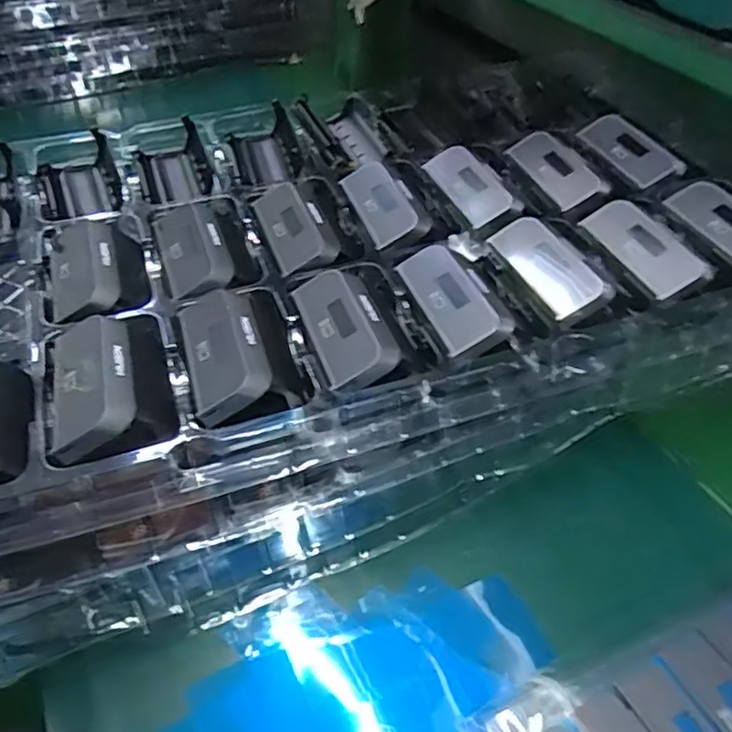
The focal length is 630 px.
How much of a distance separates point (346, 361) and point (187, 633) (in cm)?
15.6

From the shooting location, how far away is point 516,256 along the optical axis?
1.135 feet

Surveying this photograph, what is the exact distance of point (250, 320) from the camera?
0.990 feet

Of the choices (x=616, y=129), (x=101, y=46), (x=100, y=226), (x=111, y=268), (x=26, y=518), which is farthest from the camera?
(x=101, y=46)

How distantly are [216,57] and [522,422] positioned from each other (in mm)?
675

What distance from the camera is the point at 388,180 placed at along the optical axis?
0.378 m

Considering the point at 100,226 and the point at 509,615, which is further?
the point at 100,226

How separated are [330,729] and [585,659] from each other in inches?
4.79

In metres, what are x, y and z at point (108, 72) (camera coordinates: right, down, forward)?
(-0.302, -0.344, 0.741)

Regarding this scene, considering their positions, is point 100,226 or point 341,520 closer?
point 341,520

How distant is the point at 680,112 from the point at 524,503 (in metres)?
0.814

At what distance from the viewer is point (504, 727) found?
0.270m

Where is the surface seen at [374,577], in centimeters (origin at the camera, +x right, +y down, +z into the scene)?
(0.4, 11.1, 33.0)

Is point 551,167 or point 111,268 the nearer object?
point 111,268

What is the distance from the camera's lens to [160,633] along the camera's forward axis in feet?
1.001

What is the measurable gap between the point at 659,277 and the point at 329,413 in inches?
7.47

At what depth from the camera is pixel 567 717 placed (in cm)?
27.1

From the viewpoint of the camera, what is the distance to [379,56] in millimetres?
475

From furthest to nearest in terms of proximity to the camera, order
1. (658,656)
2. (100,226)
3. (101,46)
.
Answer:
(101,46), (100,226), (658,656)

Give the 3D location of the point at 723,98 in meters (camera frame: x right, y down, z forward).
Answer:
(0.510, -0.382, 0.901)

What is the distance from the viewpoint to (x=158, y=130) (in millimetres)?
448

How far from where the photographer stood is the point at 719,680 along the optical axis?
28.1 centimetres

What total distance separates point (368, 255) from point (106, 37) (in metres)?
0.564
